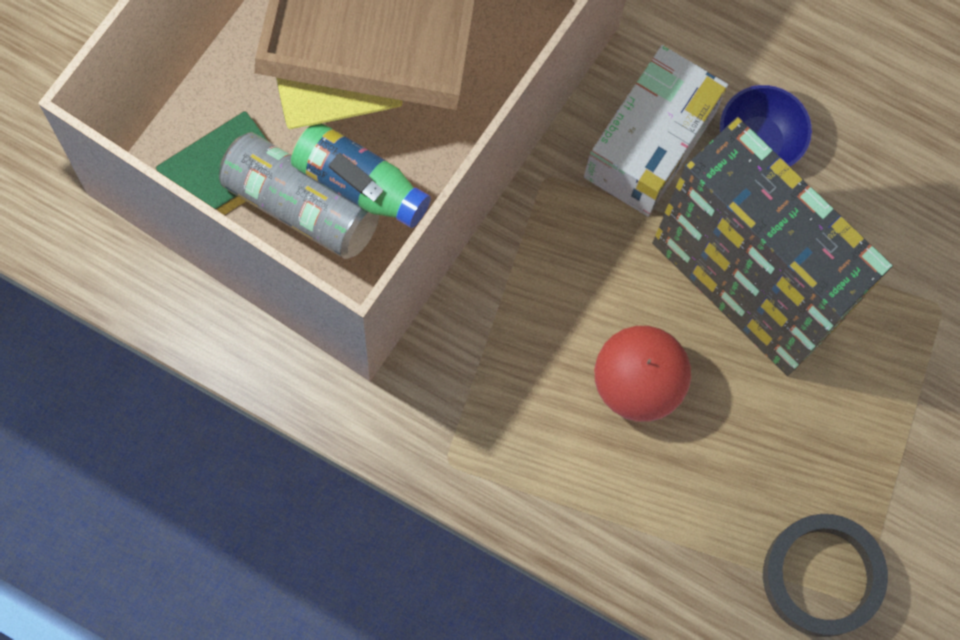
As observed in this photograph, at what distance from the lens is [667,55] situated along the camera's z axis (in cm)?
158.1

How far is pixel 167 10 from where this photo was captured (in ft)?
4.921

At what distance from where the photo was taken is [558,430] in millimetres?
1566

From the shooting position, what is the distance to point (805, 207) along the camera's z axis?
1406mm

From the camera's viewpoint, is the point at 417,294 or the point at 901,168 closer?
the point at 417,294

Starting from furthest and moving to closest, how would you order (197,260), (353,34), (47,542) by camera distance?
(47,542) > (197,260) > (353,34)

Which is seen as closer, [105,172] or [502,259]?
[105,172]

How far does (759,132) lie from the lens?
1638 mm

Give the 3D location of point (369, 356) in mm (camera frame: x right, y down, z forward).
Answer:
(-90, 30, 1491)

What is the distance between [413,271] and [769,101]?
0.398 m

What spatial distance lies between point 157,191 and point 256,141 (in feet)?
0.483

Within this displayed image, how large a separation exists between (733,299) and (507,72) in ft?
0.972

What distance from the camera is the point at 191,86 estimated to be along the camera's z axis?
163.1cm

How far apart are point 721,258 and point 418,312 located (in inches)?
10.66

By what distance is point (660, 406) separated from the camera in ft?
4.969

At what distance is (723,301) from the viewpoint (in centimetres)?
157.2

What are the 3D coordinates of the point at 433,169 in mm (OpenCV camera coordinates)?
(-41, -133, 1619)
